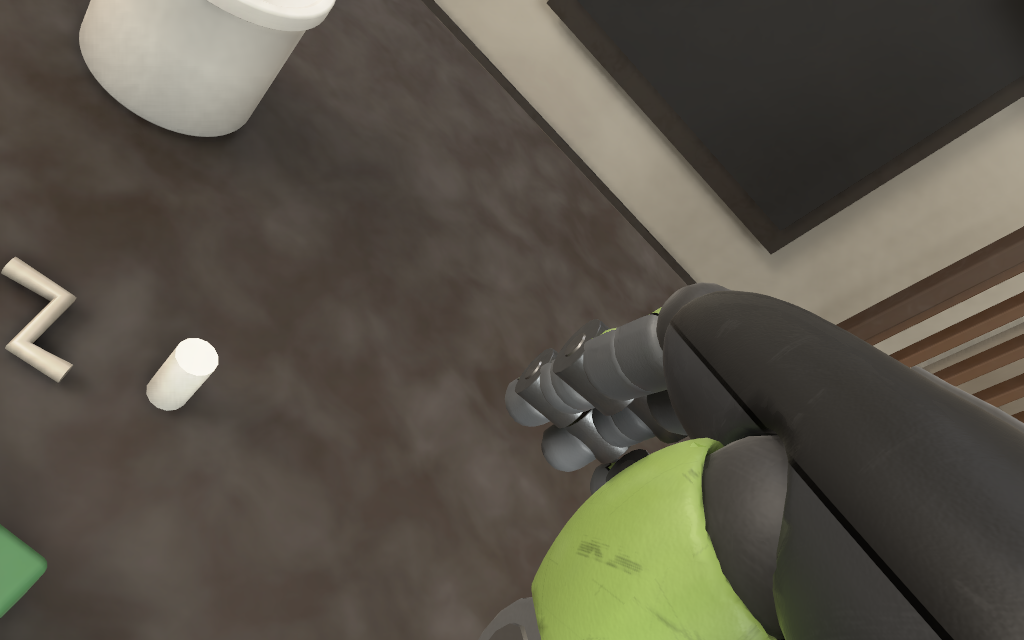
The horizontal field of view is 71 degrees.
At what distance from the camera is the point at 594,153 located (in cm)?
222.7

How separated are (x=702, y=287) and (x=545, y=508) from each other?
0.28 meters

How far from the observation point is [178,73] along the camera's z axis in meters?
0.33

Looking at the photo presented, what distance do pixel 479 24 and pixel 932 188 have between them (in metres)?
1.35

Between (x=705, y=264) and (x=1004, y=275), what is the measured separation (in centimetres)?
118.7

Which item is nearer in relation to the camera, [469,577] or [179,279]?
[179,279]

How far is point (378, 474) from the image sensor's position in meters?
0.34

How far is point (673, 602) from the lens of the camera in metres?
0.08

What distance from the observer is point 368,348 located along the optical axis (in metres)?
0.37

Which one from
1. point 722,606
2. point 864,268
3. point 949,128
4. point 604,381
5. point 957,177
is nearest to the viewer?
point 722,606

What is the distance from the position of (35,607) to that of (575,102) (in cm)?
209.3

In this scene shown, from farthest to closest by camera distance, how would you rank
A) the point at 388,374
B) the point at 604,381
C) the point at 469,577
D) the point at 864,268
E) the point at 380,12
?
the point at 864,268, the point at 380,12, the point at 388,374, the point at 469,577, the point at 604,381

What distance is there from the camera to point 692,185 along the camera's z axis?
7.156 ft

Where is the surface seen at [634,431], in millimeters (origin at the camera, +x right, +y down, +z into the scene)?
(32, 29, 188)

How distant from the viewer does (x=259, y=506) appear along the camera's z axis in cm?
29.4

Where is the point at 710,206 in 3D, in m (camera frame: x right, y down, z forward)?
(0.602, -0.344, 2.199)

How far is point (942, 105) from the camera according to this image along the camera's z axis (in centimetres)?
177.1

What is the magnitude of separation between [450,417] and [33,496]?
192 millimetres

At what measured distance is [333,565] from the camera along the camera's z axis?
302mm

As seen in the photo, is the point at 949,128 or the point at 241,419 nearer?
the point at 241,419

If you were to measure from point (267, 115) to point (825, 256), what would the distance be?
6.766 ft

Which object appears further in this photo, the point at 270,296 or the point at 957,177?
the point at 957,177

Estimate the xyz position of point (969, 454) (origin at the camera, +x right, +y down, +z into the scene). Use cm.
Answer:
(4.4, 1.3, 7.0)
